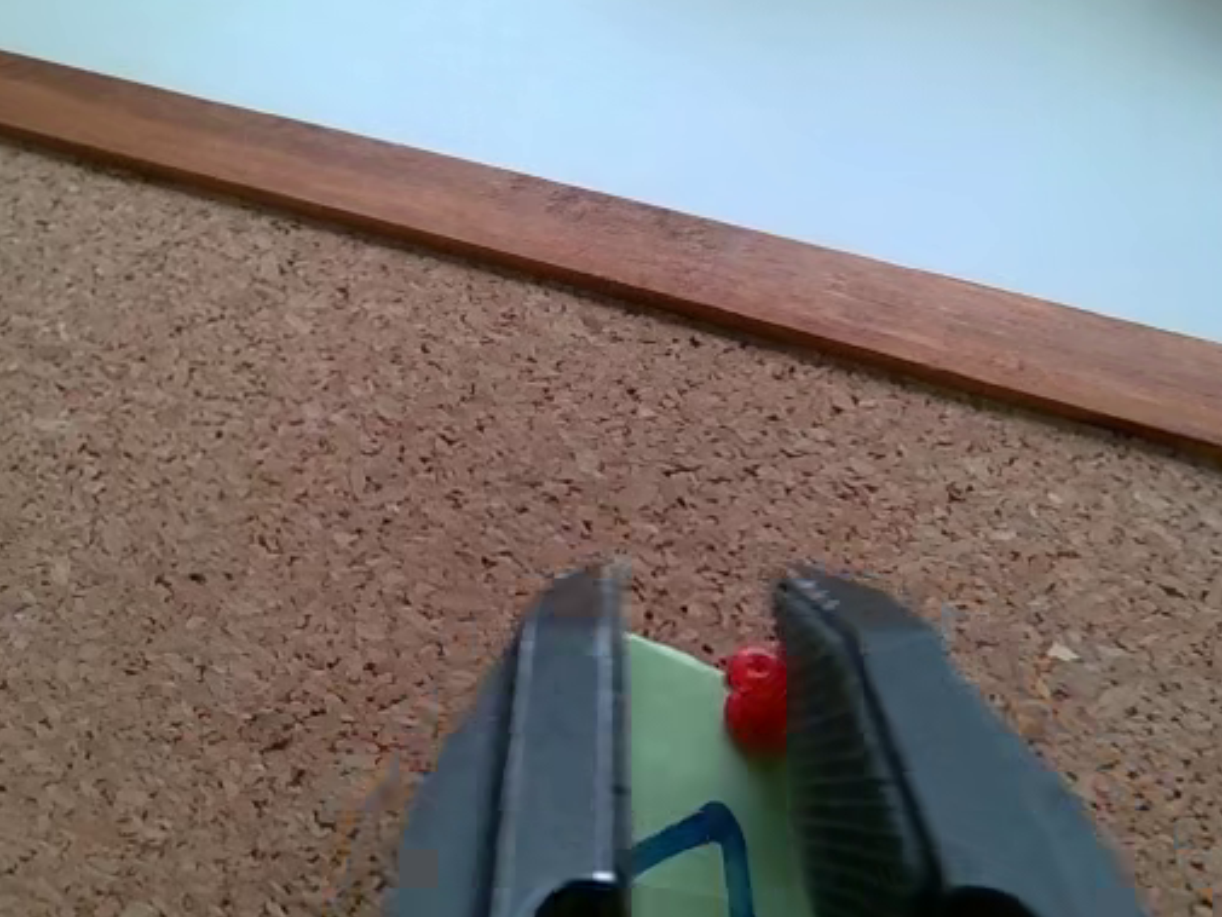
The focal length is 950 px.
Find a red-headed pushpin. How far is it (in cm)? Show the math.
Position in the image: (753, 695)
Endpoints: (754, 647), (754, 753)
Size in pixels = 753 - 647 = 106 px
Physical size: about 1.1 cm
Distance from the camera = focal length * physical size / size in pixels = 950 * 1.1 / 106 = 9.9 cm
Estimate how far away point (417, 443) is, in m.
0.12
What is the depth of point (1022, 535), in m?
0.12
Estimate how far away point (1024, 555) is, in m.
0.11
